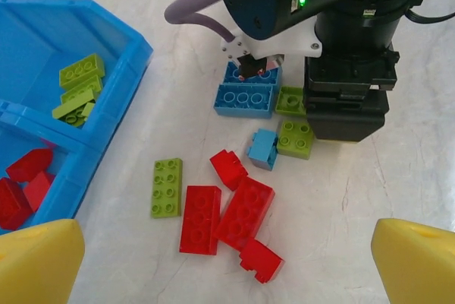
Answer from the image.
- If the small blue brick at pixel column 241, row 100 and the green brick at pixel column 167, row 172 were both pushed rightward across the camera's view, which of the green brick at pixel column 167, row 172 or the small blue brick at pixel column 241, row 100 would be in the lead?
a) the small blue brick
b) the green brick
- a) the small blue brick
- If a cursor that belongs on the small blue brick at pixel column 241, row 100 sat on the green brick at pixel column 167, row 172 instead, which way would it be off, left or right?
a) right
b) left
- b) left
